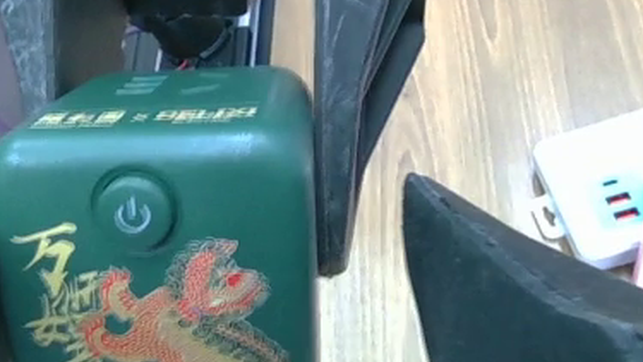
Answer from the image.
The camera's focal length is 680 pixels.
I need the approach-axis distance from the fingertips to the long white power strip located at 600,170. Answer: 14.4 cm
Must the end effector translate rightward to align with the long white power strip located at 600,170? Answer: yes
